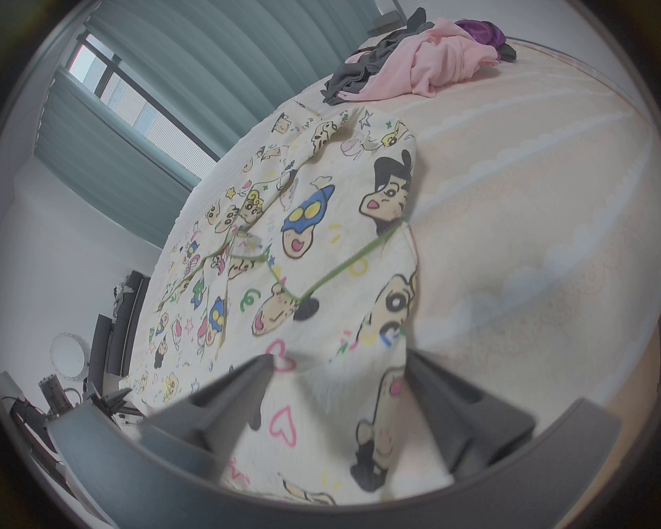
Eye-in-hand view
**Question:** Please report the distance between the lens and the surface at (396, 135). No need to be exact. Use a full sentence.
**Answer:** The surface at (396, 135) has a depth from the camera of 13cm.

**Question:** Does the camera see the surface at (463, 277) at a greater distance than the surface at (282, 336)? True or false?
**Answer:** false

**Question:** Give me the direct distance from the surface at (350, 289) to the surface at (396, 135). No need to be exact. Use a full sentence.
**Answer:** From the surface at (350, 289) to the surface at (396, 135) it is 13cm.

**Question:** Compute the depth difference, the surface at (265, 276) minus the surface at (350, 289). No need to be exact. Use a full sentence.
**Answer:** Subtracting the depth of the surface at (350, 289) from that of the surface at (265, 276) gives 4cm.

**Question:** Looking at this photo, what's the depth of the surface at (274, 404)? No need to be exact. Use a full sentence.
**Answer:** The camera's distance to the surface at (274, 404) comes out to 9cm.

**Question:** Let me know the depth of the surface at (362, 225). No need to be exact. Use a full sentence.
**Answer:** The distance from the camera to the surface at (362, 225) is 11cm.

